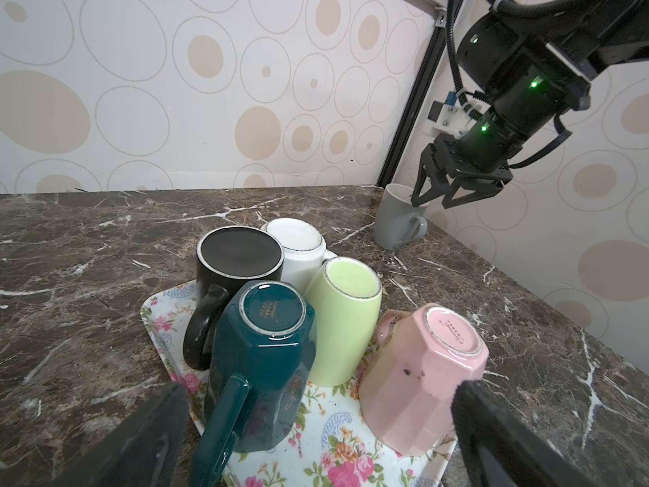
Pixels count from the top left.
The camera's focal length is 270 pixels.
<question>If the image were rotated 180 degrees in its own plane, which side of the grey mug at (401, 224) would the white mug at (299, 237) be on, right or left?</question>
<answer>Right</answer>
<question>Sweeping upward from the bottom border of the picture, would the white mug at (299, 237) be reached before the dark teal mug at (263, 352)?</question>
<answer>No</answer>
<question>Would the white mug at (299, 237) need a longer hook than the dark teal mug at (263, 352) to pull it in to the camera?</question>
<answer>Yes</answer>
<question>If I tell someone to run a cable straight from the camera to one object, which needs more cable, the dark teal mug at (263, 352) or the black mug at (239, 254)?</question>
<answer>The black mug</answer>
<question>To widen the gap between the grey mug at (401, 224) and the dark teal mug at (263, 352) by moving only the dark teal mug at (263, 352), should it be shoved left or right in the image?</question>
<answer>Left</answer>
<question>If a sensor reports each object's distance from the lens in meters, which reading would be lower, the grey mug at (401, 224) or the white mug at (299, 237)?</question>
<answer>The white mug</answer>
